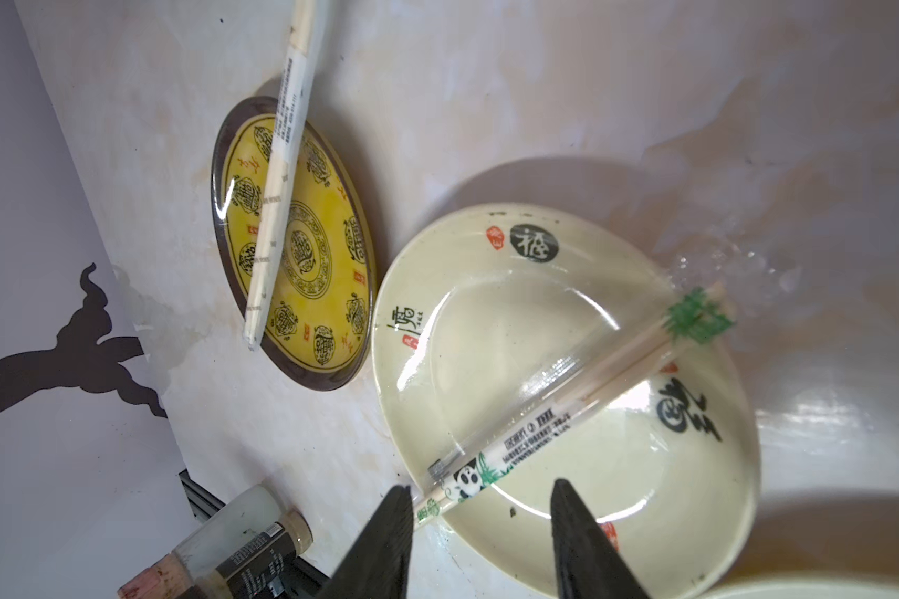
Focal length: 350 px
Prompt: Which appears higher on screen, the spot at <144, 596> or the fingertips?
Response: the fingertips

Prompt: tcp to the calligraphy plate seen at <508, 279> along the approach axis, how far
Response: 5.9 centimetres

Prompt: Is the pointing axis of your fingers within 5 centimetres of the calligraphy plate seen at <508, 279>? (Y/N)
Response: Y

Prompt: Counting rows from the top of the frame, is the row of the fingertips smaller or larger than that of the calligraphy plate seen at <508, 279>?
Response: larger

